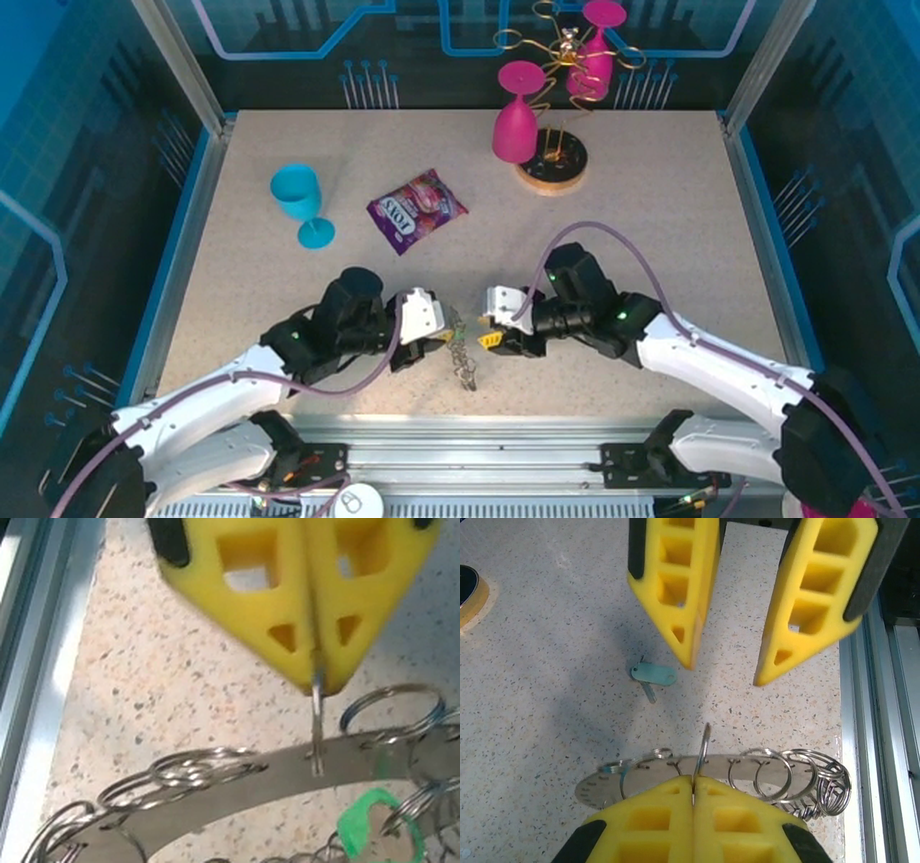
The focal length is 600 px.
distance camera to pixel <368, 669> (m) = 0.286
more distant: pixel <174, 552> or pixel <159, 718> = pixel <159, 718>
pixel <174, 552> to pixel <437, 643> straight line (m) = 0.224
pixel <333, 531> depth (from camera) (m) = 0.102
